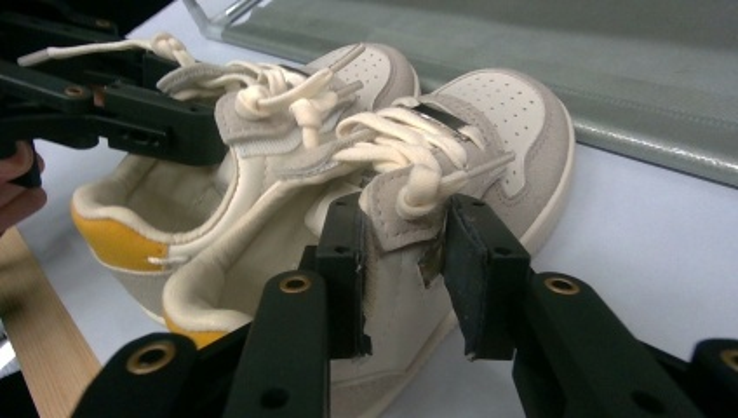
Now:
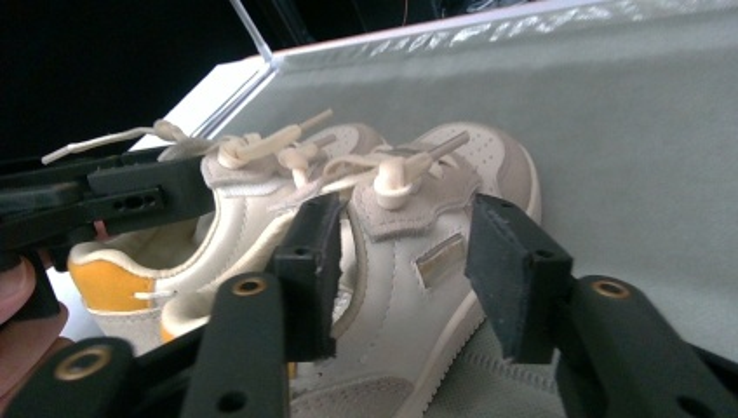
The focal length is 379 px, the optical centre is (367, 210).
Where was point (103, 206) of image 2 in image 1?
moved
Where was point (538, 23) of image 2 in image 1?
out of view
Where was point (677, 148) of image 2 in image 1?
out of view
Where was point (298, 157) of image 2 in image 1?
moved
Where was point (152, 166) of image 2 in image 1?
moved
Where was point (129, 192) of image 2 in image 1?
moved
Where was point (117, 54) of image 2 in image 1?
out of view
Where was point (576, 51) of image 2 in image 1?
out of view
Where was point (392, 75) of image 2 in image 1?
out of view
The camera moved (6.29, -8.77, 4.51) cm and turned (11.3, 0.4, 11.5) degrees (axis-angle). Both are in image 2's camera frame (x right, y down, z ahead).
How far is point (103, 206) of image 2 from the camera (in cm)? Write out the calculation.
Same point in image 1: it moved, so can't triangulate
Depth by eye ≈ 12.2 cm
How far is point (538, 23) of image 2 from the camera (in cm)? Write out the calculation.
Same point in image 1: out of view, so can't triangulate
Depth by eye ≈ 25.4 cm
